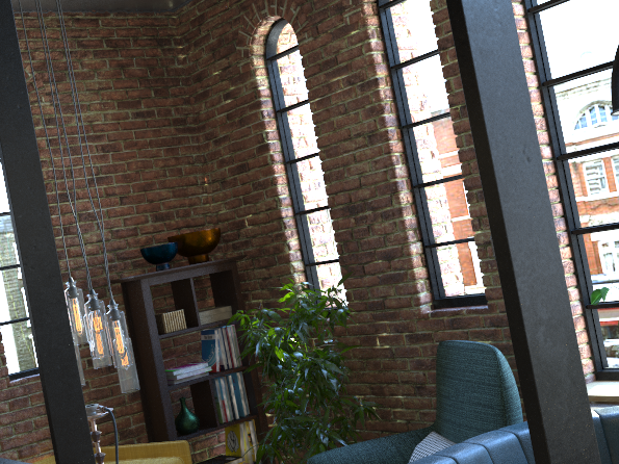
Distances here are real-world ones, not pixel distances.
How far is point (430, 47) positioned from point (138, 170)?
1.98m

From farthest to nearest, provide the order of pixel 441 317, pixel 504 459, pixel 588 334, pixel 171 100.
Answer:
pixel 171 100
pixel 441 317
pixel 588 334
pixel 504 459

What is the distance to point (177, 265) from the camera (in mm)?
5706

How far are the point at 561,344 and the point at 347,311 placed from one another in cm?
401

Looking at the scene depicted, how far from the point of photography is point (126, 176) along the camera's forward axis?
218 inches

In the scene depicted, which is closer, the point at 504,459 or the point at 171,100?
the point at 504,459

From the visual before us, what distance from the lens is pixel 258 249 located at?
5.62 metres

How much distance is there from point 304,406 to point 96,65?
246 cm

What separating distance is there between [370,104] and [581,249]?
1.25 meters

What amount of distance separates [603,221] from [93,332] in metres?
2.30

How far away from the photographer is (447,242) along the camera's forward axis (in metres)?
4.68

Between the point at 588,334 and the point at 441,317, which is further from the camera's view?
the point at 441,317

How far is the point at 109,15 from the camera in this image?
5.62 meters

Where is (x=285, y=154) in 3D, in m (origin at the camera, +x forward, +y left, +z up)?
(5.49, 0.15, 0.46)

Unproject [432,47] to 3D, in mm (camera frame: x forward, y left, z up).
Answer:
(4638, -590, 905)

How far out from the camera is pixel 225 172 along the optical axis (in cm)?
576

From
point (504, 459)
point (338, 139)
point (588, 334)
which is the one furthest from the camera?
point (338, 139)

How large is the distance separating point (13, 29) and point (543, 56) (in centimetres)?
355

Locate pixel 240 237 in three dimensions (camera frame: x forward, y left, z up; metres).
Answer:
(5.74, 0.43, -0.04)

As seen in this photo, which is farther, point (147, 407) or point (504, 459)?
point (147, 407)

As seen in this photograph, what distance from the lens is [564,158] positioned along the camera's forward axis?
4.32 m

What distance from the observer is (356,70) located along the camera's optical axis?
4829mm

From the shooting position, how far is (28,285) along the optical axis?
3.72ft
